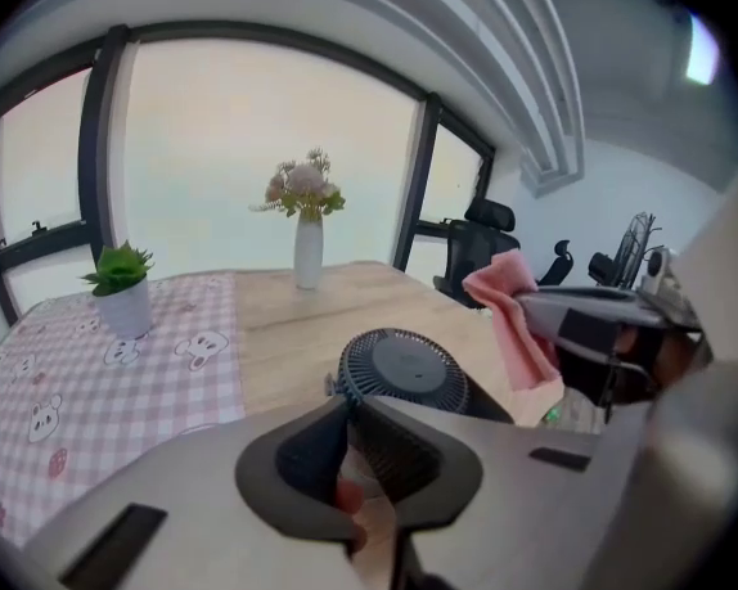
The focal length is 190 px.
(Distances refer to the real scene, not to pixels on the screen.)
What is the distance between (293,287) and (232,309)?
0.571 feet

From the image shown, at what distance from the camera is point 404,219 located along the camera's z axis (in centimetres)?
127.7

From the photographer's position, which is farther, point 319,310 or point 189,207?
point 189,207

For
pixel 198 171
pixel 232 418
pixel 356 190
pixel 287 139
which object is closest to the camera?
pixel 232 418

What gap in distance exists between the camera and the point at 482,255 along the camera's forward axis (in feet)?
3.936

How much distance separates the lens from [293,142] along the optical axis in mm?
750

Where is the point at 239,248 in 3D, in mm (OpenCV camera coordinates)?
(-644, -239, 843)

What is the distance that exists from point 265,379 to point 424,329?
33.7 centimetres

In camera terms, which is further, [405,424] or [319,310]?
[319,310]

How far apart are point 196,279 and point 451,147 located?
174.5 centimetres

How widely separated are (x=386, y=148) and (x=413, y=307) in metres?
1.039

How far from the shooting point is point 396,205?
1237 millimetres

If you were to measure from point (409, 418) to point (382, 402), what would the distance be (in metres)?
0.020

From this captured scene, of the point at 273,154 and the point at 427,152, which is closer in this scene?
the point at 273,154

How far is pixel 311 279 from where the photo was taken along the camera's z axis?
1.599ft

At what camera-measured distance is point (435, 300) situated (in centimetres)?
58.9

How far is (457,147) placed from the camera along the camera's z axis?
1.256 m

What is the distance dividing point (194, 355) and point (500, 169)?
2303 millimetres

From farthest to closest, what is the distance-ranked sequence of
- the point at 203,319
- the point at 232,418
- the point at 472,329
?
the point at 472,329
the point at 203,319
the point at 232,418

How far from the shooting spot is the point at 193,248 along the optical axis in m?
0.708

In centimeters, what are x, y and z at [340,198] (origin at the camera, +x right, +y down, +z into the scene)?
(-6.2, -21.8, 41.0)

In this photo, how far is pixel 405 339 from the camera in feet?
0.772

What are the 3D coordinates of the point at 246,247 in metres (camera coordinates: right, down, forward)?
(-0.615, -0.247, 0.858)
